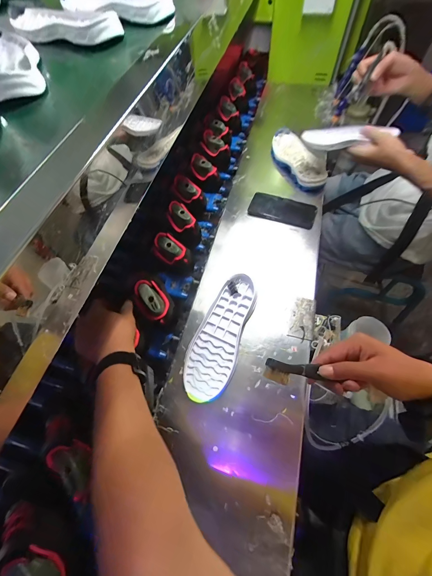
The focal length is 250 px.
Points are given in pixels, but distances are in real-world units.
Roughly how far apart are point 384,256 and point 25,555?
0.921 meters

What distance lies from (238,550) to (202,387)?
0.210m

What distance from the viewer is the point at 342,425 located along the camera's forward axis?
48.0cm

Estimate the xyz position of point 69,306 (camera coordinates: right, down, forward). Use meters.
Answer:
(-0.307, 0.038, 0.520)

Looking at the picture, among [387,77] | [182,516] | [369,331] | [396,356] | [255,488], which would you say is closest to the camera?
[182,516]

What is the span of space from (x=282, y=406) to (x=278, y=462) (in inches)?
3.09

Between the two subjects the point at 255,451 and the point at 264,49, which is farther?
the point at 264,49

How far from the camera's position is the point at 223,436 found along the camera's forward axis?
1.307ft

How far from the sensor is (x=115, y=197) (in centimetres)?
90.2

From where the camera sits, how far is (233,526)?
0.343 metres

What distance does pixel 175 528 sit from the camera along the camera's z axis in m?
0.210

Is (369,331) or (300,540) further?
(300,540)

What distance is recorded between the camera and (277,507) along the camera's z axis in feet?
1.158

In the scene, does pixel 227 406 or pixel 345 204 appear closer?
pixel 227 406

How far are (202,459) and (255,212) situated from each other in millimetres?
521

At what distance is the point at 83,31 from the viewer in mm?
337

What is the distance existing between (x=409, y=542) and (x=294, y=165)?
72.4 cm

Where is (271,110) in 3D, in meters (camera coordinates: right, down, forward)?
(0.185, -0.596, 0.835)

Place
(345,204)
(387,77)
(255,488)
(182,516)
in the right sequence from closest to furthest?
(182,516)
(255,488)
(387,77)
(345,204)

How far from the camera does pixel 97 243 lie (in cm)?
59.9

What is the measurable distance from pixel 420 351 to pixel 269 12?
1.400m

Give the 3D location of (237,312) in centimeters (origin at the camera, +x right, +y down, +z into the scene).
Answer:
(4.2, 4.8, 48.4)

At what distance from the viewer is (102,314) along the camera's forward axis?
41.8cm
